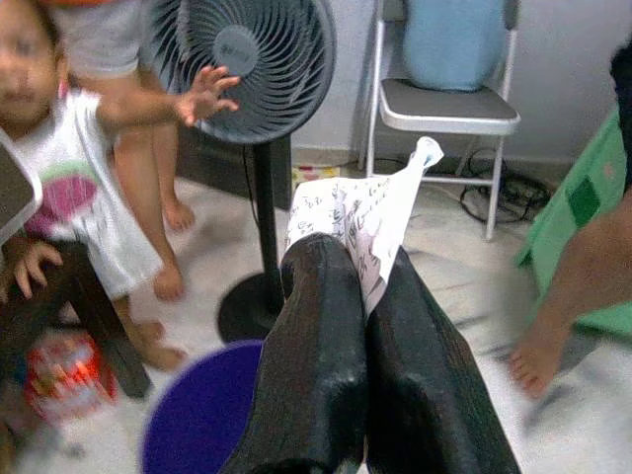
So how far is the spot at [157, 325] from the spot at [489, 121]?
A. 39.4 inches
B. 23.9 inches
A

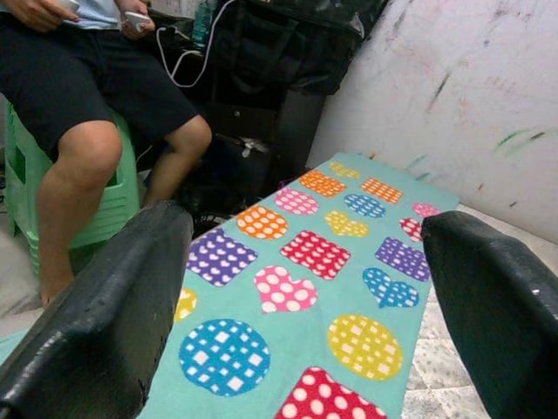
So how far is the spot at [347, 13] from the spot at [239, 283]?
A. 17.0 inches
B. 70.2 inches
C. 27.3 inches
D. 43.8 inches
D

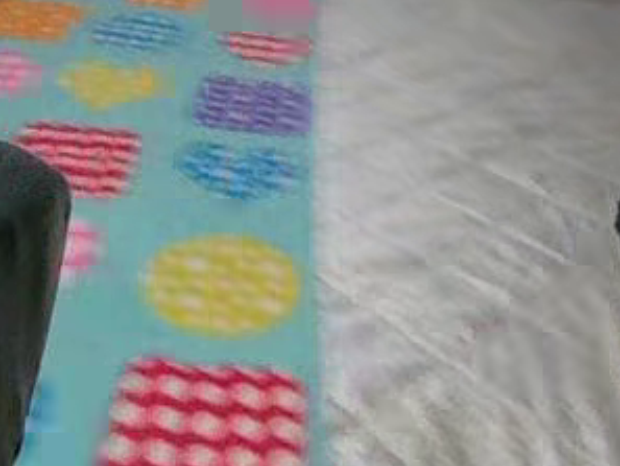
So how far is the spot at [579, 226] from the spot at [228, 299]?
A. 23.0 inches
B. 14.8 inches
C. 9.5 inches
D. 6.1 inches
B

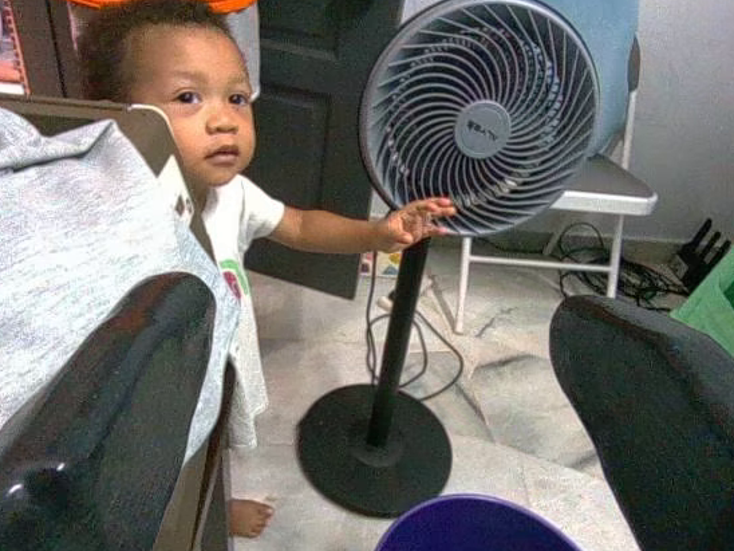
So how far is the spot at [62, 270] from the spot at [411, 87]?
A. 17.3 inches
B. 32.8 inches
A

